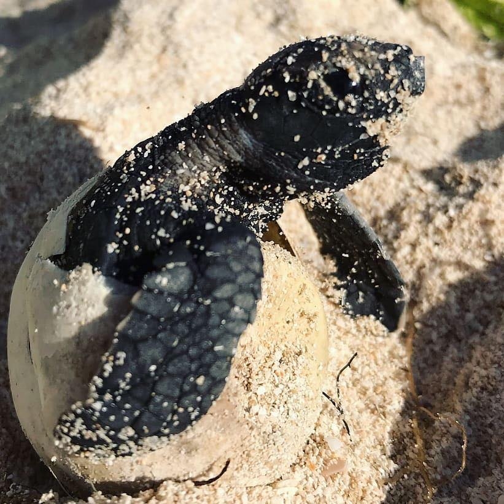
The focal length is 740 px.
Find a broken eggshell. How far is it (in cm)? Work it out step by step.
Position in the image: (231, 422)
Opposite edges: (8, 344), (320, 403)
Apparent size = sqrt((320 - 8)^2 + (403 - 344)^2) = 318 px
Physical size: about 4.1 cm
Distance = focal length * physical size / apparent size = 740 * 4.1 / 318 = 9.5 cm
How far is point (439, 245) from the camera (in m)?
0.138
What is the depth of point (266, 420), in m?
0.095
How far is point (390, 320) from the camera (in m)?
0.129
